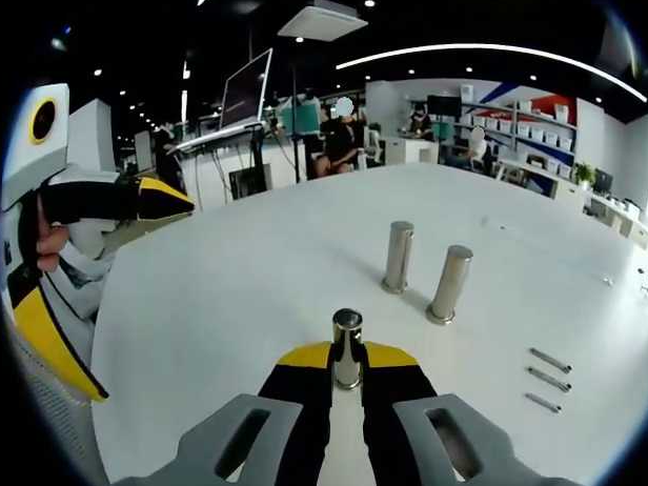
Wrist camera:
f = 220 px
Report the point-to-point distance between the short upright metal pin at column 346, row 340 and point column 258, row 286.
Approx. 14.0 cm
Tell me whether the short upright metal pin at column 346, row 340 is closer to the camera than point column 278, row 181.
Yes
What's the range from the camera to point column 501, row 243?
Approx. 25.9 cm
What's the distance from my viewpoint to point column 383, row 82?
Approx. 474.8 cm
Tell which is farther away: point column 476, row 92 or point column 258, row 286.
Point column 476, row 92
